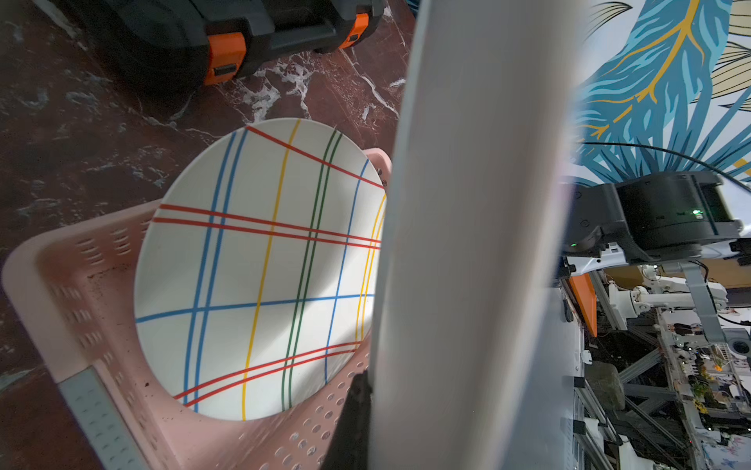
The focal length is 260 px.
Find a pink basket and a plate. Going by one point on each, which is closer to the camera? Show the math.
Pink basket: at (69, 275), depth ≈ 17.1 cm
Plate: at (256, 270), depth ≈ 21.7 cm
Compare the depths: 17.1 < 21.7
Closer: pink basket
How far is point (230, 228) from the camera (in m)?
0.196
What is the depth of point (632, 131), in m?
0.588
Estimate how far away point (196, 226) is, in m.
0.177
